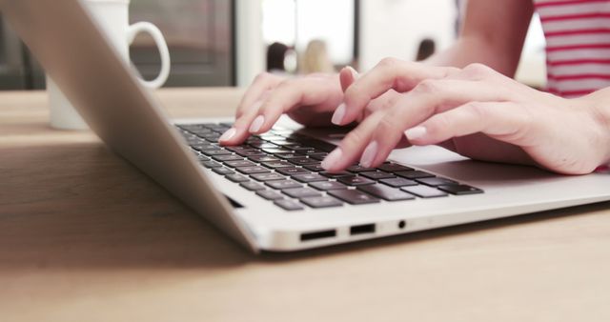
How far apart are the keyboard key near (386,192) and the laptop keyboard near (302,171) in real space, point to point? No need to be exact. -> 72 mm
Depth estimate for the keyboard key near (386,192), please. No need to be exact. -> 524 mm
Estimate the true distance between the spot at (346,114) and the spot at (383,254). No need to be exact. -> 183 mm
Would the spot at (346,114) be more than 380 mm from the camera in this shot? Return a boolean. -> True
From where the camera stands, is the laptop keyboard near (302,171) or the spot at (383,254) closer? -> The spot at (383,254)
